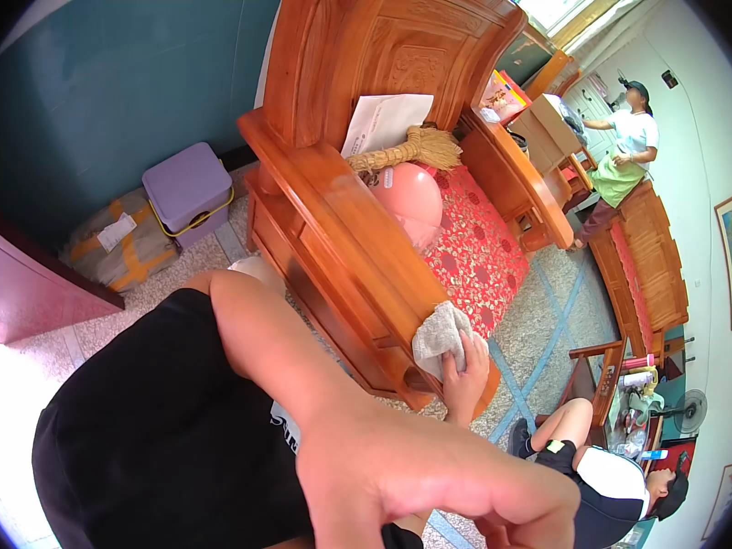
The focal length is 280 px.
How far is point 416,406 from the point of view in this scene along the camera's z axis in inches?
22.99

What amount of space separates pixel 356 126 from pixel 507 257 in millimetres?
645

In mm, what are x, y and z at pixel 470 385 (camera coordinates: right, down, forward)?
(159, 165, 379)

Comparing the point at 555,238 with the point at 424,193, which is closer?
the point at 424,193

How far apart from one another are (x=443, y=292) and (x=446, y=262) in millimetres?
292

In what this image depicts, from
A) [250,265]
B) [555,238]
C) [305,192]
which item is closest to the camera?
[305,192]

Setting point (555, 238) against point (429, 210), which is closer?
point (429, 210)

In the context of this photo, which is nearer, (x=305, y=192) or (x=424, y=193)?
(x=305, y=192)

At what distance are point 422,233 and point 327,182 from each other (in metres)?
0.264

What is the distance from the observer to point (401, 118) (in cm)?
59.7

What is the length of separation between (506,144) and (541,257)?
1.181 m

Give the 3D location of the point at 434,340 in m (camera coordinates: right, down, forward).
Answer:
(0.104, 0.099, 0.406)

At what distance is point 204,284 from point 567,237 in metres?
0.971

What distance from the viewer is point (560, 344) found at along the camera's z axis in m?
1.460

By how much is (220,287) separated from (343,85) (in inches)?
16.54

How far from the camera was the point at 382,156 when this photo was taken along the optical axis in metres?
0.545

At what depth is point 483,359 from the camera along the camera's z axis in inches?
16.24

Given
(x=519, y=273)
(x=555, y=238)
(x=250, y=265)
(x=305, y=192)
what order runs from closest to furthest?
1. (x=305, y=192)
2. (x=250, y=265)
3. (x=555, y=238)
4. (x=519, y=273)

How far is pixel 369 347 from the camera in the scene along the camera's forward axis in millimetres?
596

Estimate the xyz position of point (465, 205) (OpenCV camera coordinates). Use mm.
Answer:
(317, -219, 837)

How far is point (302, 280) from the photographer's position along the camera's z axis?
29.52 inches

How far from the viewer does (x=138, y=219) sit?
638 millimetres

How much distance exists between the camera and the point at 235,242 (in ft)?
3.042
